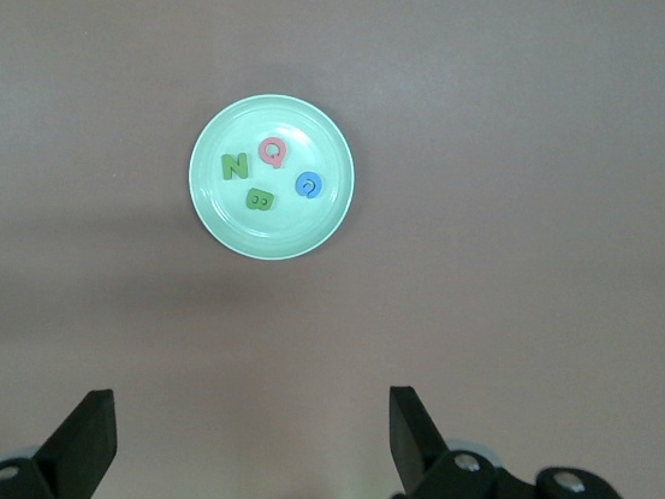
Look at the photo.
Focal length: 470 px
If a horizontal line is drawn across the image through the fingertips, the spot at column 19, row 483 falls below it.
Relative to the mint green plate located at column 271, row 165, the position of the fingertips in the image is lower.
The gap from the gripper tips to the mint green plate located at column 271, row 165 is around 435 mm.
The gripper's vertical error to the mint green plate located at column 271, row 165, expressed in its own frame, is 87 mm up.
